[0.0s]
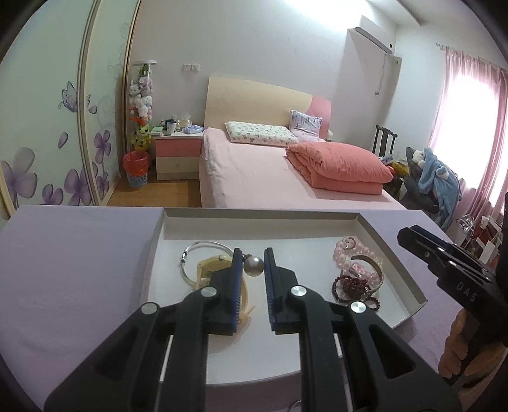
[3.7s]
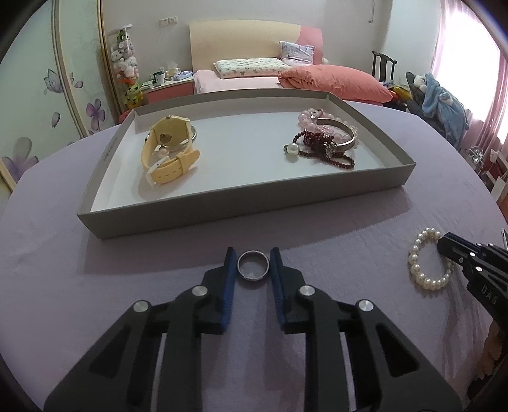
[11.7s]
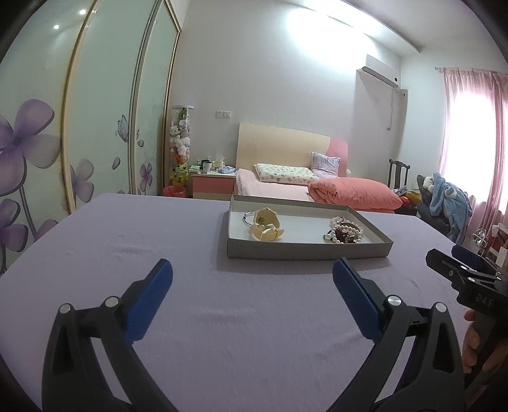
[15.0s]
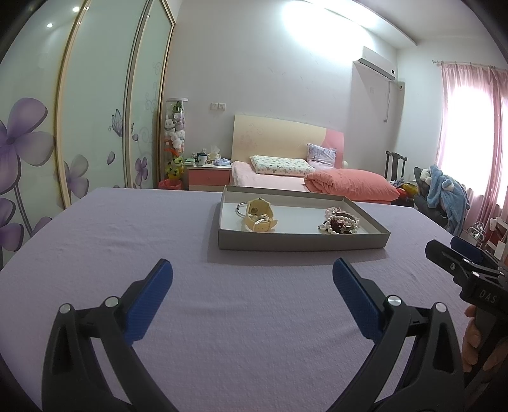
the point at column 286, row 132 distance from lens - 222 cm
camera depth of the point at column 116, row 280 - 19 cm
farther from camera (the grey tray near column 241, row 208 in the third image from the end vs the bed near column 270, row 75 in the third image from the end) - the bed
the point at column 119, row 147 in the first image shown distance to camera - 158 cm
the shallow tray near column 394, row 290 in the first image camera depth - 21 cm
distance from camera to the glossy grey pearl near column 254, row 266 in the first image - 12 cm
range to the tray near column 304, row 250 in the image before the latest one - 30 cm
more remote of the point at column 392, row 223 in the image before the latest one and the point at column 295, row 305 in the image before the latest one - the point at column 392, row 223 in the image before the latest one
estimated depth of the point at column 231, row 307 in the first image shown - 7 cm
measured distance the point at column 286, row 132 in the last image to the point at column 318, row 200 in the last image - 195 cm
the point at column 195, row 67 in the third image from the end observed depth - 152 cm
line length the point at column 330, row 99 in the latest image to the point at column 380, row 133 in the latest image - 105 cm
